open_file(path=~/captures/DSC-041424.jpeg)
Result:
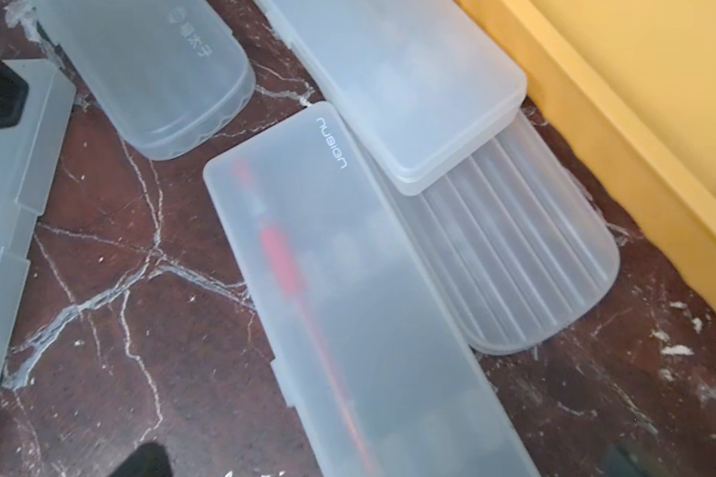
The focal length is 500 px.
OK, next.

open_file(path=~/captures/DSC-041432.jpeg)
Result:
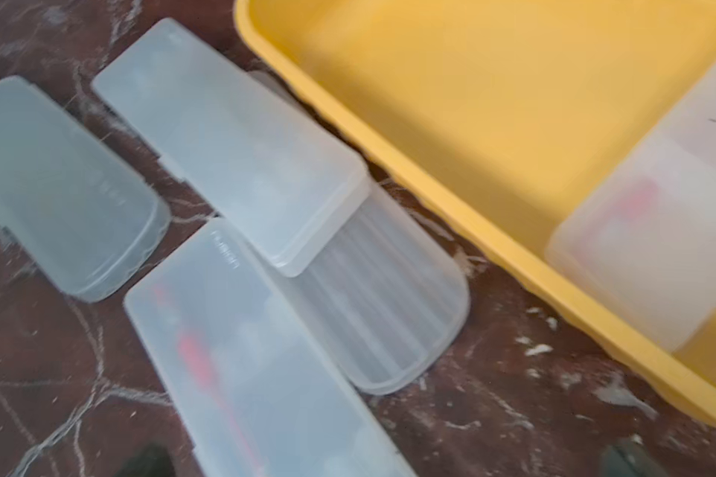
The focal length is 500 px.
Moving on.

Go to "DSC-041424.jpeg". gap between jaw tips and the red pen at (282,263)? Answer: 12.6 cm
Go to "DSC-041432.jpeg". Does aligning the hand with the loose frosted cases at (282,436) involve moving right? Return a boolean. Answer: False
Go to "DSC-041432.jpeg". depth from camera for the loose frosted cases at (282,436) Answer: 22.9 cm
